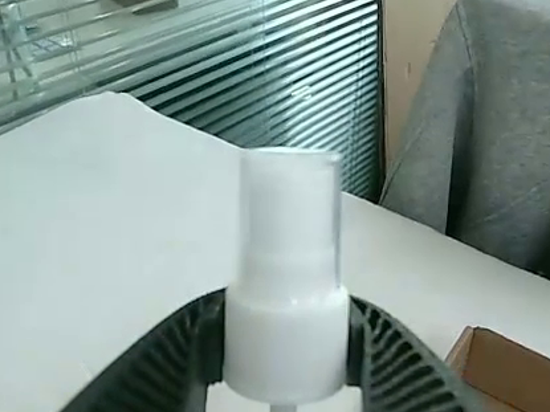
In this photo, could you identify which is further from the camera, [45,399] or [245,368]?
[45,399]

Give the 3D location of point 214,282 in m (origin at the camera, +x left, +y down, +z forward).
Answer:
(0.051, 0.065, 0.503)

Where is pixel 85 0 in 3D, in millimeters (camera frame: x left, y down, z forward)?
(261, -284, 846)

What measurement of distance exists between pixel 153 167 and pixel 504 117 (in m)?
0.36

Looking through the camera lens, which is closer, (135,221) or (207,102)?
(135,221)

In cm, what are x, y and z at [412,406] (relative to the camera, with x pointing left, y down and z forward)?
(-2.2, 3.2, 9.4)

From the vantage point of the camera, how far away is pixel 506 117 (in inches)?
19.11

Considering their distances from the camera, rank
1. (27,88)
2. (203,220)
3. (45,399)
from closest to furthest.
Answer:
(45,399)
(203,220)
(27,88)

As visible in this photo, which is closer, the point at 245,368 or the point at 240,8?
the point at 245,368

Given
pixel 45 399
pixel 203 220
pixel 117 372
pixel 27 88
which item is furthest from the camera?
pixel 27 88

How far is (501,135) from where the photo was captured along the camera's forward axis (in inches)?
19.57

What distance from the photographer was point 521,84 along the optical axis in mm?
464

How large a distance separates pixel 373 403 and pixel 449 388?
13 mm

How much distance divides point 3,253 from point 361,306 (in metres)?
0.48

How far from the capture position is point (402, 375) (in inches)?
4.00

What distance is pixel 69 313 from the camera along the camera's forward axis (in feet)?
1.57

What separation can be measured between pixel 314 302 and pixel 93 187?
0.54m

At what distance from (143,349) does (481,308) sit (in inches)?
16.51

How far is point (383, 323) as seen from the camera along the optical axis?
0.12 meters

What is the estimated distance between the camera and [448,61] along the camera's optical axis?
50.5 cm

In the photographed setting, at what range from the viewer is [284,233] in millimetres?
117

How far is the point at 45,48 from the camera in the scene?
822mm

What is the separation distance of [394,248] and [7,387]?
0.33m
